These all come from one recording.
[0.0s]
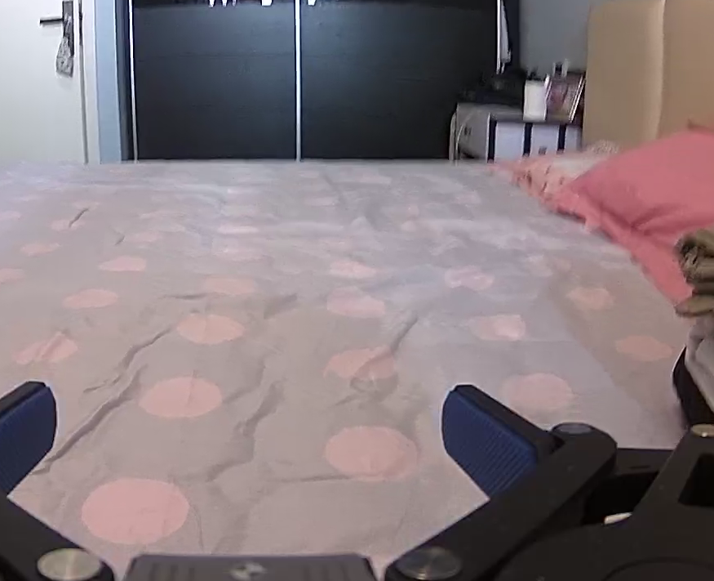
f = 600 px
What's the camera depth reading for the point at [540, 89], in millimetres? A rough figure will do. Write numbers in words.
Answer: One thousand nine hundred thirty-four millimetres.
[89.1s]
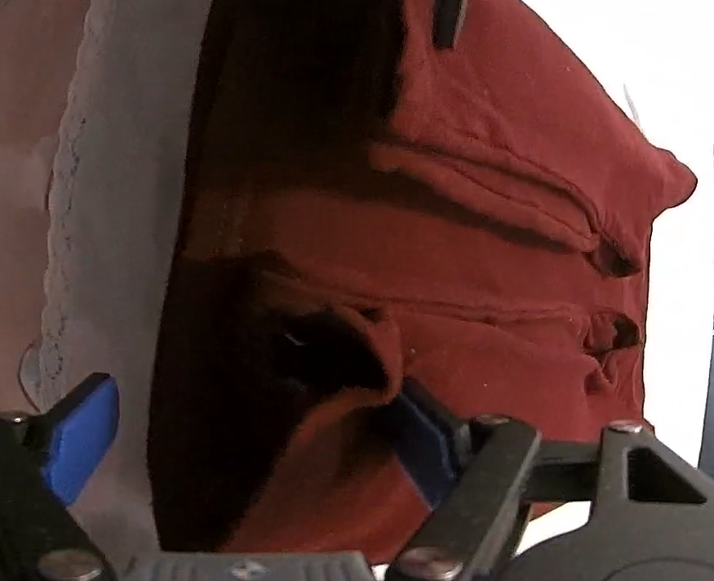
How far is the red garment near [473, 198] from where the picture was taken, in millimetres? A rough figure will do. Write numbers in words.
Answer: One hundred sixty-two millimetres.
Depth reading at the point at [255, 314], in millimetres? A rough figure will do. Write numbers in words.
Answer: One hundred thirty millimetres.
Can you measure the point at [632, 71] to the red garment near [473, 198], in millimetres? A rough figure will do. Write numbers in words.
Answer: Three hundred sixty-three millimetres.
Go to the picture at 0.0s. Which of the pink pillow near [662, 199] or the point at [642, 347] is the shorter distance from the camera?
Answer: The point at [642, 347].
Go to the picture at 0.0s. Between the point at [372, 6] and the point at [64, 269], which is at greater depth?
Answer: The point at [372, 6].
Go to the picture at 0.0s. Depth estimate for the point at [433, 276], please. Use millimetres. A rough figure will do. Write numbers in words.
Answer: Eight hundred thirty millimetres.
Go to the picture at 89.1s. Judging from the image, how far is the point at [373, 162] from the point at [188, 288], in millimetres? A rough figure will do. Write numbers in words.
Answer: Fifty millimetres.
